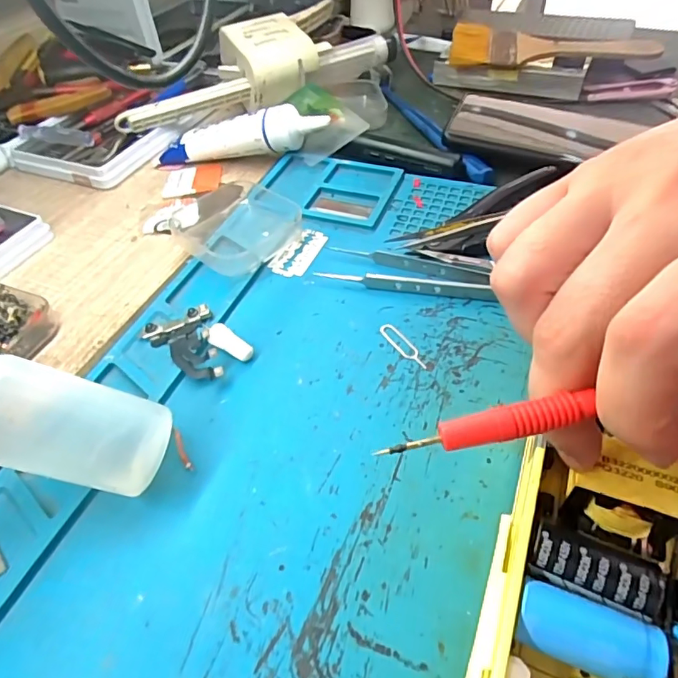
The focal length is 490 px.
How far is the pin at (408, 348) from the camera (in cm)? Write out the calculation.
Edge pixels: (382, 325), (426, 370)
True size ≈ 3.0 cm
Size in the image = sqrt((426 - 382)^2 + (370 - 325)^2) = 63 px
Depth = focal length * true size / size in the image = 490 * 3.0 / 63 = 23.3 cm
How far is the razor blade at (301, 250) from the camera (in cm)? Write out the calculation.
Edge pixels: (322, 232), (279, 275)
True size ≈ 3.5 cm
Size in the image = sqrt((322 - 279)^2 + (275 - 232)^2) = 61 px
Depth = focal length * true size / size in the image = 490 * 3.5 / 61 = 28.1 cm
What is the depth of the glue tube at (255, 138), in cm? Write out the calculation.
Edge pixels: (162, 153), (329, 122)
True size ≈ 12.2 cm
Size in the image = sqrt((329 - 162)^2 + (153 - 122)^2) = 170 px
Depth = focal length * true size / size in the image = 490 * 12.2 / 170 = 35.2 cm
